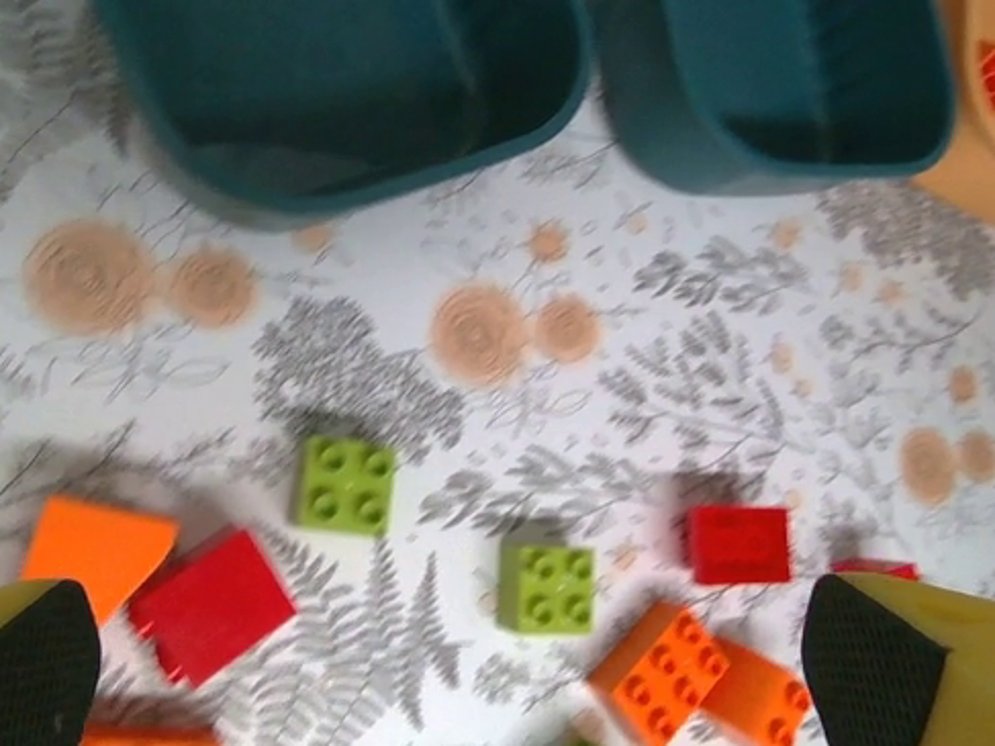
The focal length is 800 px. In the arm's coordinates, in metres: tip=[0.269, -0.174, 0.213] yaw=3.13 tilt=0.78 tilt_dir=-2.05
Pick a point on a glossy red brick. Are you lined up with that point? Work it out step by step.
Glossy red brick: pixel (219, 601)
Spot straight below the gripper: (225, 549)
Error right in the picture ≈ -0.001 m
Error up in the picture ≈ -0.015 m
Picture right, in the arm's axes = (cos(yaw), sin(yaw)) = (cos(3.13), sin(3.13)) = (-1.000, 0.012)
Picture up, in the arm's axes = (-sin(yaw), cos(yaw)) = (-0.012, -1.000)
Move = error right × picture right + error up × picture up = -0.001 × (-1.000, 0.012) + (-0.015) × (-0.012, -1.000) = (0.001, 0.015) m
Goal = tip + move = (0.269, -0.174) + (0.001, 0.015) = (0.270, -0.159) m
Distance to move = √(0.001² + 0.015²) = 0.015 m
Lined up (within 0.02 m)? 0.015 < 0.02, so yes
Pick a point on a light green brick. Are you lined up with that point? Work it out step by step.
Light green brick: pixel (348, 475)
Spot straight below the gripper: (225, 549)
Error right in the picture ≈ 0.042 m
Error up in the picture ≈ 0.023 m
Picture right, in the arm's axes = (cos(yaw), sin(yaw)) = (cos(3.13), sin(3.13)) = (-1.000, 0.012)
Picture up, in the arm's axes = (-sin(yaw), cos(yaw)) = (-0.012, -1.000)
Move = error right × picture right + error up × picture up = 0.042 × (-1.000, 0.012) + 0.023 × (-0.012, -1.000) = (-0.042, -0.022) m
Goal = tip + move = (0.269, -0.174) + (-0.042, -0.022) = (0.227, -0.196) m
Distance to move = √((-0.042)² + (-0.022)²) = 0.047 m
Lined up (within 0.02 m)? 0.047 ≥ 0.02, so no
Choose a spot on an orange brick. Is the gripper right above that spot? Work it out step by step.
Orange brick: pixel (665, 667)
Spot straight below the gripper: (225, 549)
Error right in the picture ≈ 0.172 m
Error up in the picture ≈ -0.051 m
Picture right, in the arm's axes = (cos(yaw), sin(yaw)) = (cos(3.13), sin(3.13)) = (-1.000, 0.012)
Picture up, in the arm's axes = (-sin(yaw), cos(yaw)) = (-0.012, -1.000)
Move = error right × picture right + error up × picture up = 0.172 × (-1.000, 0.012) + (-0.051) × (-0.012, -1.000) = (-0.171, 0.053) m
Goal = tip + move = (0.269, -0.174) + (-0.171, 0.053) = (0.098, -0.121) m
Distance to move = √((-0.171)² + 0.053²) = 0.179 m
Lined up (within 0.02 m)? 0.179 ≥ 0.02, so no
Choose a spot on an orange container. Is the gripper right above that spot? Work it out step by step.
Orange container: pixel (987, 172)
Spot straight below the gripper: (225, 549)
Error right in the picture ≈ 0.360 m
Error up in the picture ≈ 0.169 m
Picture right, in the arm's axes = (cos(yaw), sin(yaw)) = (cos(3.13), sin(3.13)) = (-1.000, 0.012)
Picture up, in the arm's axes = (-sin(yaw), cos(yaw)) = (-0.012, -1.000)
Move = error right × picture right + error up × picture up = 0.360 × (-1.000, 0.012) + 0.169 × (-0.012, -1.000) = (-0.362, -0.165) m
Goal = tip + move = (0.269, -0.174) + (-0.362, -0.165) = (-0.093, -0.339) m
Distance to move = √((-0.362)² + (-0.165)²) = 0.398 m
Lined up (within 0.02 m)? 0.398 ≥ 0.02, so no
